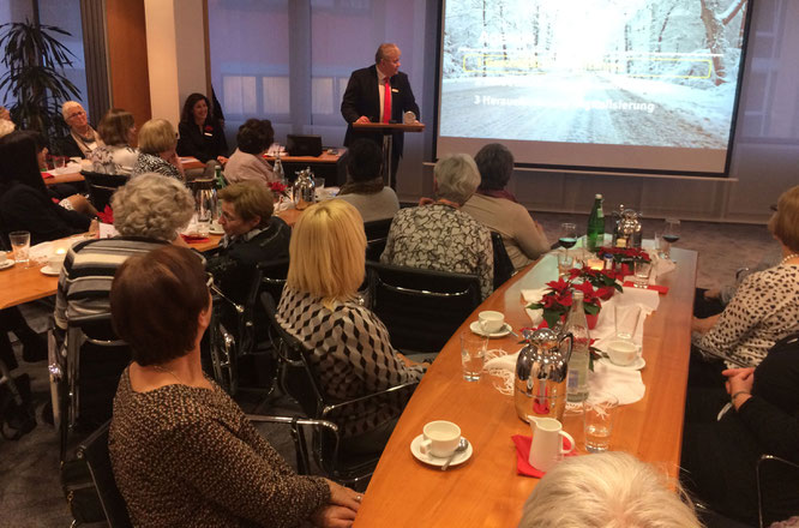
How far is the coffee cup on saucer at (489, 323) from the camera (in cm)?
235.9
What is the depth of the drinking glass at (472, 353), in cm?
205.3
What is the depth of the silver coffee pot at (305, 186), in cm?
467.2
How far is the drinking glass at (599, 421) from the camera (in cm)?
166.7
